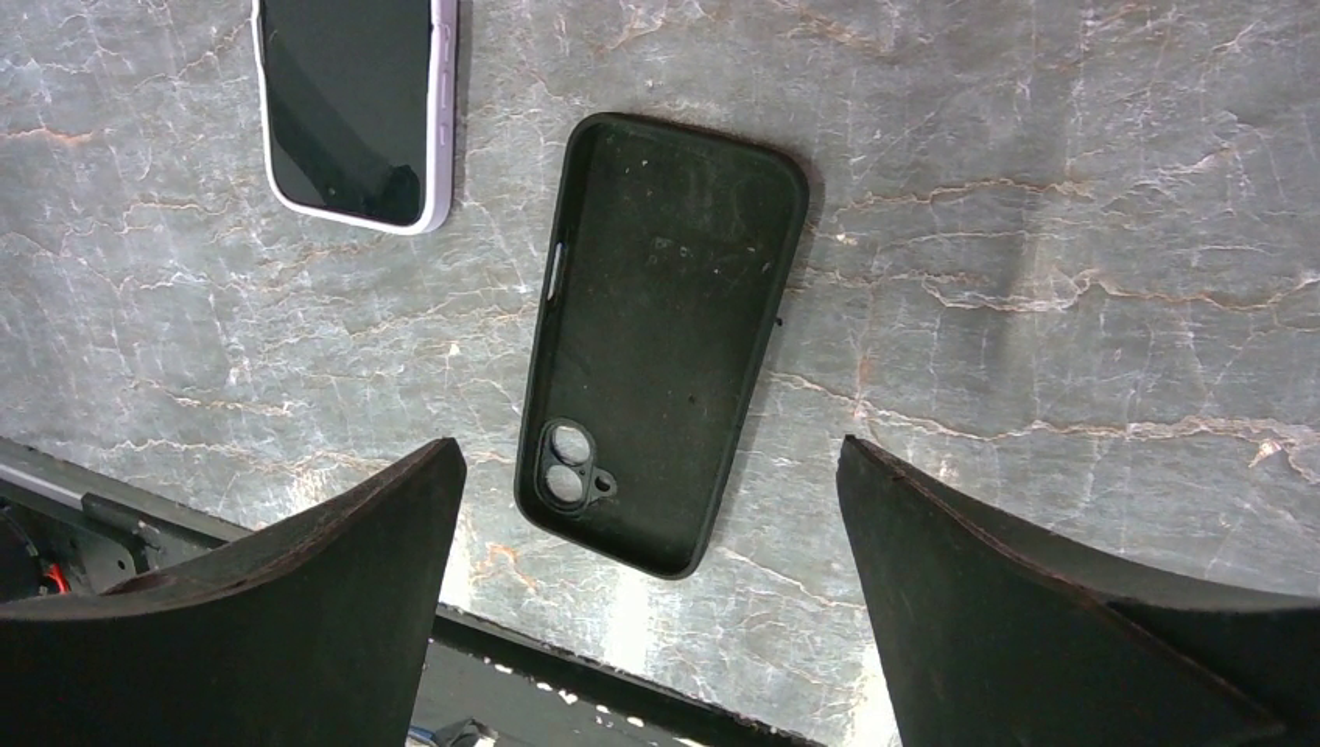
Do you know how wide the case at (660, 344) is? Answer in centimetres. 7.8
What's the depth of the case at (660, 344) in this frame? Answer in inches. 8.8
